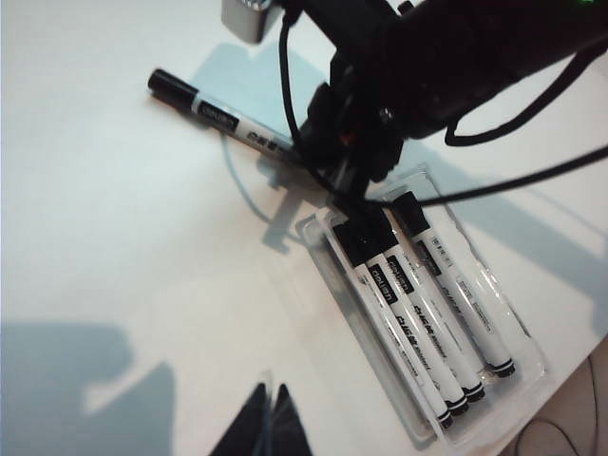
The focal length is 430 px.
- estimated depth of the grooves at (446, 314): 30.2 centimetres.
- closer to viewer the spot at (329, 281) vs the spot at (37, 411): The spot at (37, 411).
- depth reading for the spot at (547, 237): 36.6 centimetres.
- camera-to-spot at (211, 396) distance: 24.1 centimetres.
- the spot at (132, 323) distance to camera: 24.1 centimetres.
